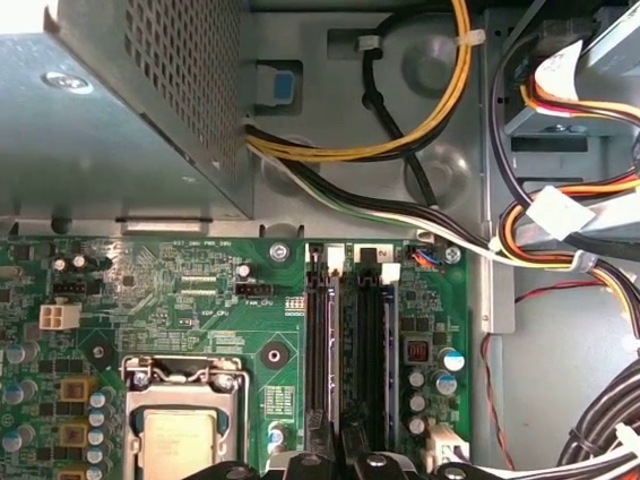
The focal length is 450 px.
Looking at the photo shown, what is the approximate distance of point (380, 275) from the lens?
0.172 meters

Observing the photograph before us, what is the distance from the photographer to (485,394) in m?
0.192

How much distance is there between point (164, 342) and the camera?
0.609 ft

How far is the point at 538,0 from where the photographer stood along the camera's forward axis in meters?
0.173

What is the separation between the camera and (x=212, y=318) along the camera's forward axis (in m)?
0.187

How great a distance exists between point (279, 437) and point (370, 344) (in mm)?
55

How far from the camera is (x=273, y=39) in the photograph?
0.210 m

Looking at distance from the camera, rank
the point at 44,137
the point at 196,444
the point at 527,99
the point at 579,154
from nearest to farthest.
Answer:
the point at 44,137, the point at 527,99, the point at 196,444, the point at 579,154

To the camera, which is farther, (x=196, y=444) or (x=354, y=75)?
(x=354, y=75)

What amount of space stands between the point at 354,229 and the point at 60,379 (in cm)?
14.1

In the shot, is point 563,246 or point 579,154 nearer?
point 563,246

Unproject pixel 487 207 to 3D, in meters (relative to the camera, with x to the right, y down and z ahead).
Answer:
(0.073, -0.014, 0.197)

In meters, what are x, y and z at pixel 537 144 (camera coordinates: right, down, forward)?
(0.096, -0.042, 0.200)

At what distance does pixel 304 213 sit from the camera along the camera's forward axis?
0.655 ft

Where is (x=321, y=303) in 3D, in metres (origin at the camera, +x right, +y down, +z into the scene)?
(0.001, 0.025, 0.175)

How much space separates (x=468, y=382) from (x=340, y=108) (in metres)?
0.133

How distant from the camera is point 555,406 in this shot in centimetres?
19.8

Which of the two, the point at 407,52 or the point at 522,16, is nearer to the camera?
the point at 522,16

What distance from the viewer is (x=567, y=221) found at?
0.397 ft

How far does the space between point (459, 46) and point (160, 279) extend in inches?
5.70

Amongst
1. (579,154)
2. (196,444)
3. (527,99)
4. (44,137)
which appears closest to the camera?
(44,137)

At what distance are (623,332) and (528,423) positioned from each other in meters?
0.060

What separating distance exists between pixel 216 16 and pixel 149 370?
13.5 cm
